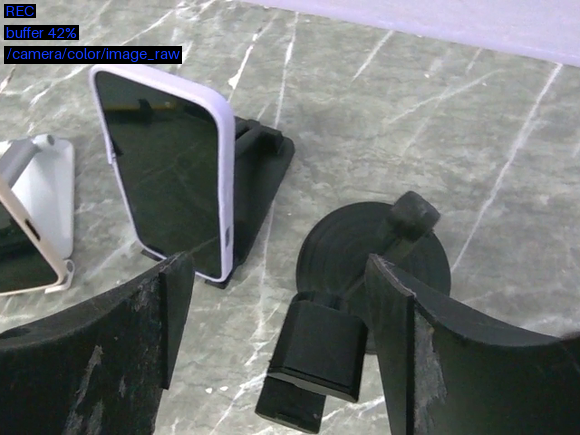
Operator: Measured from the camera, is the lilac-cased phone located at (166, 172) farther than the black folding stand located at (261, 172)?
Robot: No
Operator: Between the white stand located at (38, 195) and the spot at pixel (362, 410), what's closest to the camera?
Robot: The spot at pixel (362, 410)
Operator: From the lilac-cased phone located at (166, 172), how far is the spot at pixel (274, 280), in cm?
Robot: Around 12.5 cm
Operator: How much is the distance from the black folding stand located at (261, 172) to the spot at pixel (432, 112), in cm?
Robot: Around 15.5 cm
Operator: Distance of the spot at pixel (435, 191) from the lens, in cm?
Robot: Around 31.3 cm
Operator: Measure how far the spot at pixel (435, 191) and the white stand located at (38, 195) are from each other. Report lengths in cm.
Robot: Around 32.5 cm
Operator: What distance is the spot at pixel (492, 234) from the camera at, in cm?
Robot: Around 29.8 cm
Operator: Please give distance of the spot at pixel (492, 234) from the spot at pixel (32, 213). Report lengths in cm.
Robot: Around 36.7 cm
